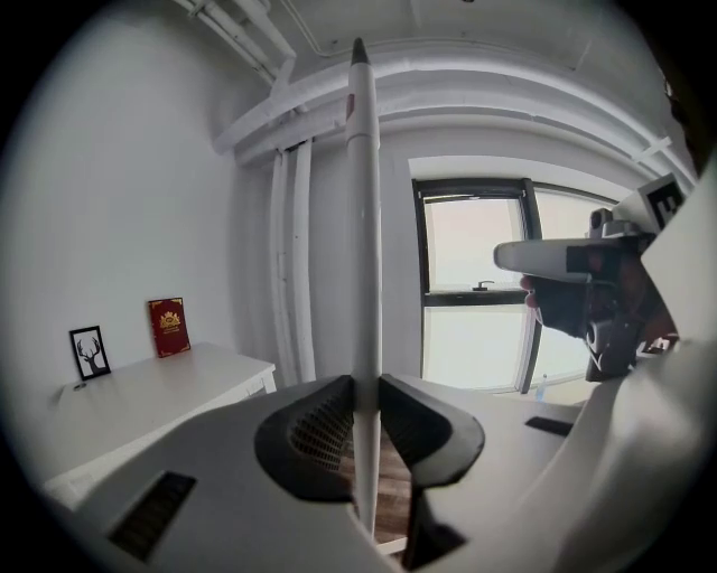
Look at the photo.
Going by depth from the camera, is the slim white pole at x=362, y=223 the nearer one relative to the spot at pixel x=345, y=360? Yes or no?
Yes.
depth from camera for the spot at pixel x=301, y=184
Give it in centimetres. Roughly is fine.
About 85 cm.
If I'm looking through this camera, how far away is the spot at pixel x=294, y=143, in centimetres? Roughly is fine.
About 80 cm.
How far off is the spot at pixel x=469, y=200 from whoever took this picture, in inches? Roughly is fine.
41 in from the camera.
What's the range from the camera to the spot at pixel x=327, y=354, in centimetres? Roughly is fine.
It's roughly 114 cm from the lens.
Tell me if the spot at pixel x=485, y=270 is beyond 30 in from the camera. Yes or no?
Yes.
